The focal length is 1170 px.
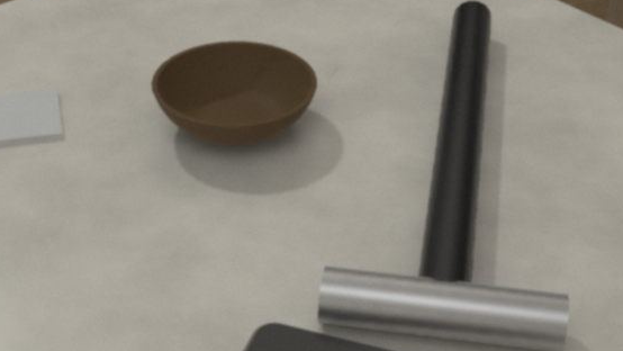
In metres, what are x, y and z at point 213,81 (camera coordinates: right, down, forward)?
(-0.059, -0.056, 0.698)

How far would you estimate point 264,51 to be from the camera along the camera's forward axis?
697 millimetres

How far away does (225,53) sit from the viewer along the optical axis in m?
0.699

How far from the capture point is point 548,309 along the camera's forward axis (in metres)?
0.516

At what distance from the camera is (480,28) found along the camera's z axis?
28.71 inches

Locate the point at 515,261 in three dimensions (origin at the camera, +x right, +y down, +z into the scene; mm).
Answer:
(101, 43, 582)

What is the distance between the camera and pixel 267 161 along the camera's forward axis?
65.0 cm

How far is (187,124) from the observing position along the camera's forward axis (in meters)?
0.633

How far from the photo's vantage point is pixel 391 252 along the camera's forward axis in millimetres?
586

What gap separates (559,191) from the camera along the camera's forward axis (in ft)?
2.070

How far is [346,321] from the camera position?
52.9 centimetres

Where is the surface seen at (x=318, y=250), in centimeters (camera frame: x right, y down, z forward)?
(0.4, 3.8, 58.7)
